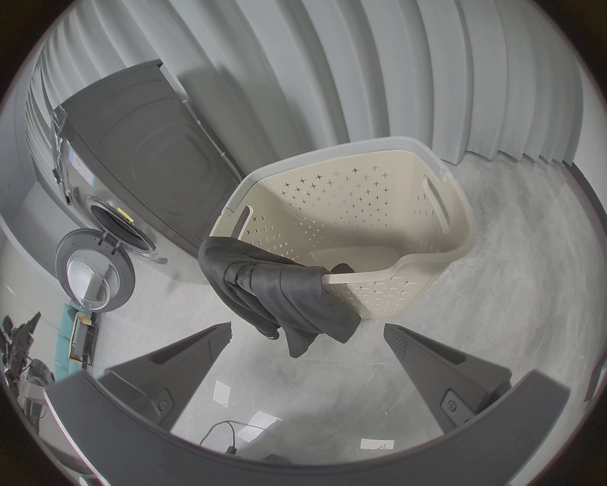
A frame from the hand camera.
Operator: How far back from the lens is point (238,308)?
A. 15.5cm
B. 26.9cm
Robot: B
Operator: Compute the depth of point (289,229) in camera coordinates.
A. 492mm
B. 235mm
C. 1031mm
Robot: A
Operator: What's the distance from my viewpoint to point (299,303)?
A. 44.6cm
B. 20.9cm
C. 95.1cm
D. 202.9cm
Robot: B
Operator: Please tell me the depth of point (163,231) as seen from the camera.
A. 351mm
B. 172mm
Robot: A
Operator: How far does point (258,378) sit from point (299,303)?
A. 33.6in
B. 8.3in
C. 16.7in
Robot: C
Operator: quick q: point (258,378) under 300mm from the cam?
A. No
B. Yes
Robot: A
